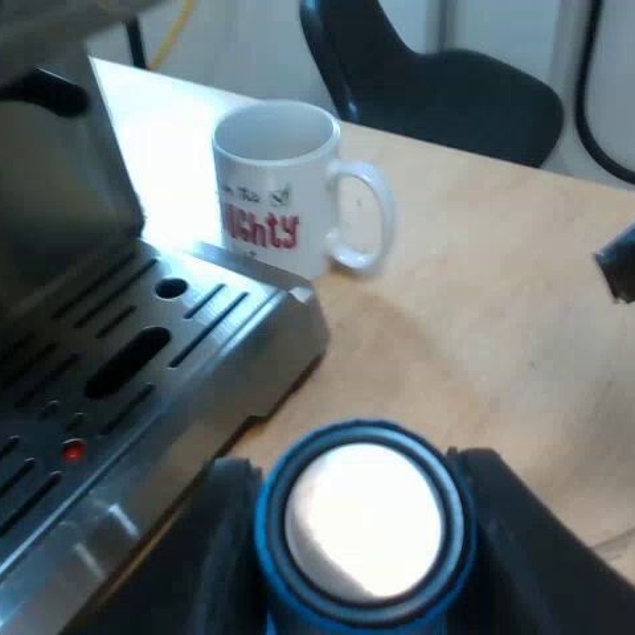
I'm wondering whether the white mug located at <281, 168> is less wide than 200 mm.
yes

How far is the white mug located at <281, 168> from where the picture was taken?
467 mm or so.

